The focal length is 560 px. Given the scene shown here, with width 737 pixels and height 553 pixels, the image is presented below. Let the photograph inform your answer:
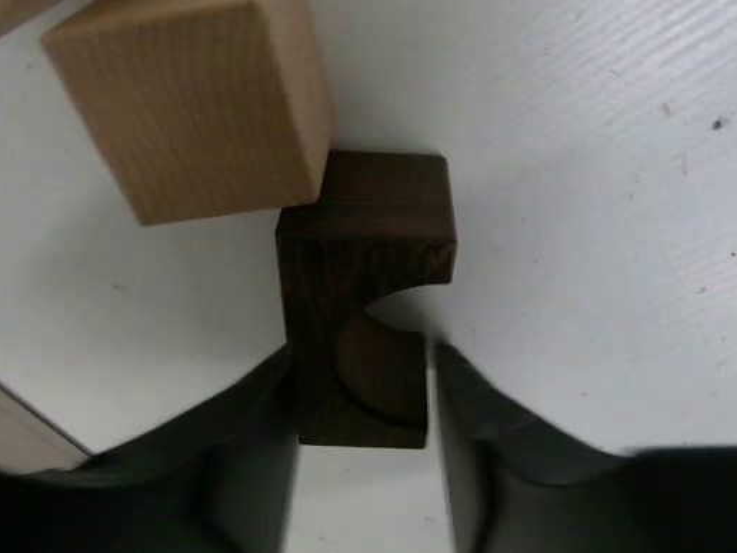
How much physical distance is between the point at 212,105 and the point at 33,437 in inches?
6.03

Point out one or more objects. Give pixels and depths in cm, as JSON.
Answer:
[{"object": "light tan wooden cube", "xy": [192, 86], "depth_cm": 7.4}, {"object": "dark brown arch-shaped wooden block", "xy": [357, 250], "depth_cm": 9.2}]

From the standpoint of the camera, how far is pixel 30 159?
0.116m

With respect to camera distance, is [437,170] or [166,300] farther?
[166,300]

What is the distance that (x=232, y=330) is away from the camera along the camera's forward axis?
0.475 ft

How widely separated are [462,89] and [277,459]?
0.079 m

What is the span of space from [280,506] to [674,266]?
10.2 centimetres

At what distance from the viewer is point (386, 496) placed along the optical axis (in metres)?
0.196

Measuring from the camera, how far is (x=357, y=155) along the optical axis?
10.9 cm

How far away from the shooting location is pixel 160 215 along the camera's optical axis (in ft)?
0.288

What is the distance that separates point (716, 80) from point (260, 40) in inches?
3.17

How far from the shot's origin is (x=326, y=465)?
18.5 cm

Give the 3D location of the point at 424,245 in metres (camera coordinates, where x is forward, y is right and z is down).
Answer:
(0.089, 0.009, -0.005)

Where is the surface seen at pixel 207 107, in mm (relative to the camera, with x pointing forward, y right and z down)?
(76, -21, -22)

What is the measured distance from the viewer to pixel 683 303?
13.1 centimetres

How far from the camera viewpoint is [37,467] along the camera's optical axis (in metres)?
0.189

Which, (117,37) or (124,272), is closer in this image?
(117,37)

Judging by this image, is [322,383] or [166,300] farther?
[166,300]
